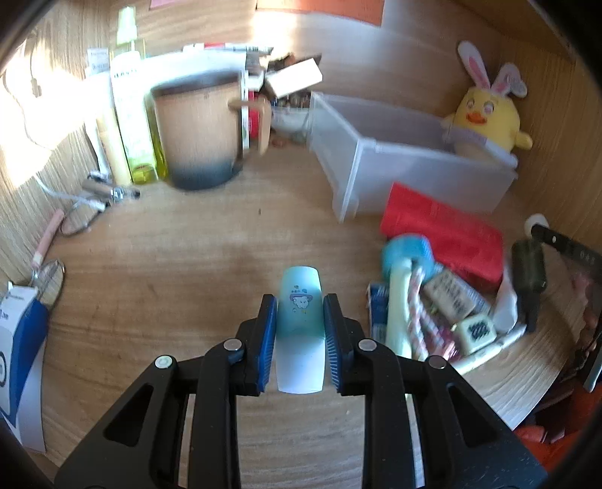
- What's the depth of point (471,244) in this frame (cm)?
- 15.4 cm.
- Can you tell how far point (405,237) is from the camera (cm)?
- 14.8 cm.
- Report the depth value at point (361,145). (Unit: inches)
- 5.9 in.
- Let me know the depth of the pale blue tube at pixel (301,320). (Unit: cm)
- 10.0 cm.
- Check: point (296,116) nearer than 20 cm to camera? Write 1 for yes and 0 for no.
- 0
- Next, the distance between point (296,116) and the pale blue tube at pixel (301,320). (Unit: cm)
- 26.9 cm.
